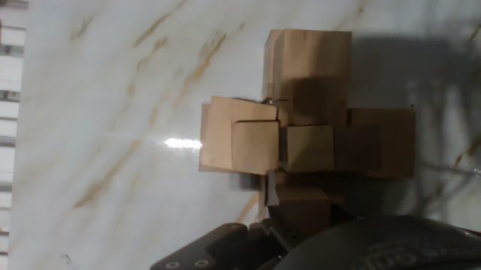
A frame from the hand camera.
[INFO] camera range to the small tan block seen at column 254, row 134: 23.5 cm
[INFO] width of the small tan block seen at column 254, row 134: 3.2 cm
